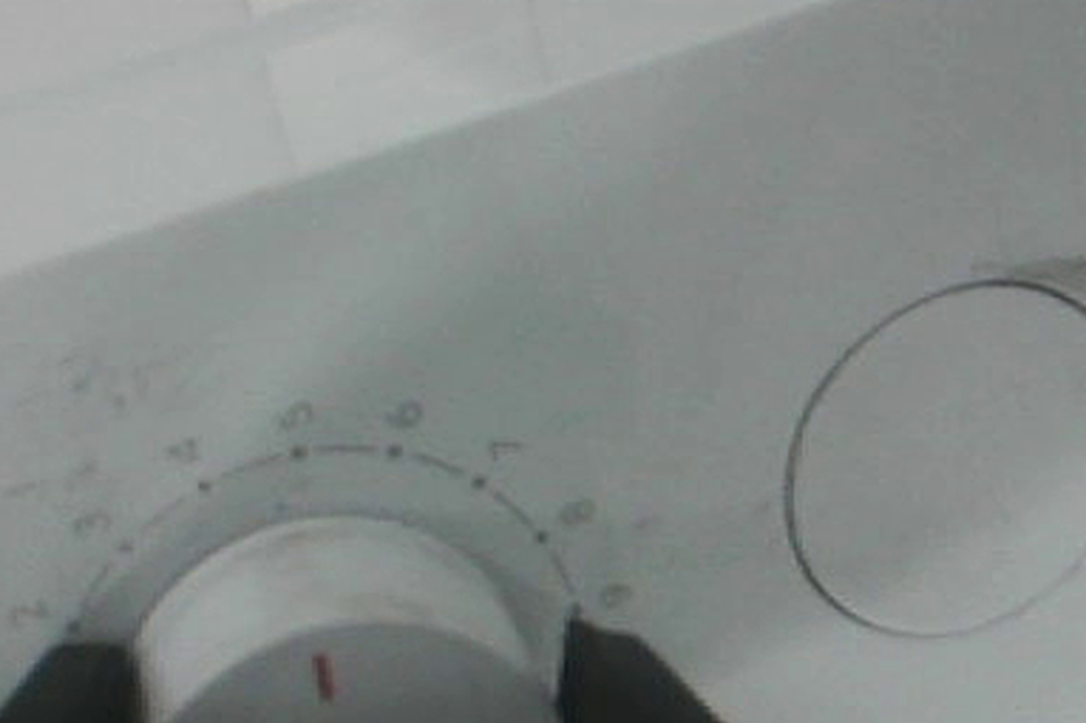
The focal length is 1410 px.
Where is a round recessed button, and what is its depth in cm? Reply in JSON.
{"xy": [965, 466], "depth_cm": 13.2}
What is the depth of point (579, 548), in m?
0.127
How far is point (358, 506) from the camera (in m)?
0.122
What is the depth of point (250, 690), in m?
0.106
